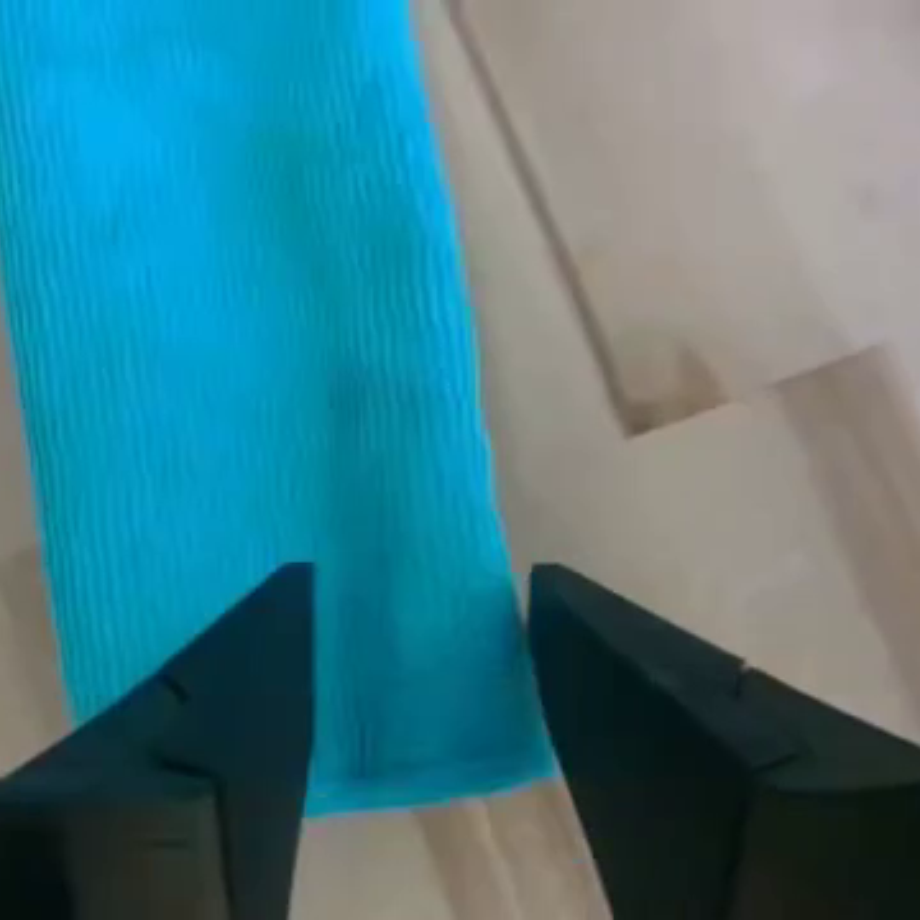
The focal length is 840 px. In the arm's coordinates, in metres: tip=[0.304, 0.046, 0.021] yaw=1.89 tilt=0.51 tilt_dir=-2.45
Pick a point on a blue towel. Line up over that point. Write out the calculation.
Blue towel: at (228, 241)
Going straight down, the gripper lands at: (453, 591)
Error right in the image: about -0.038 m
Error up in the image: about 0.058 m
Image right, in the arm's axes = (cos(yaw), sin(yaw)) = (cos(1.89), sin(1.89)) = (-0.314, 0.949)
Image up, in the arm's axes = (-sin(yaw), cos(yaw)) = (-0.949, -0.314)
Move = error right * image right + error up * image up = -0.038 * (-0.314, 0.949) + 0.058 * (-0.949, -0.314) = (-0.043, -0.054) m
Target = tip + move = (0.304, 0.046) + (-0.043, -0.054) = (0.261, -0.008) m
Length of the move = sqrt((-0.043)^2 + (-0.054)^2) = 0.069 m
Lined up before moving (within 0.02 m)? 0.069 >= 0.02, so no
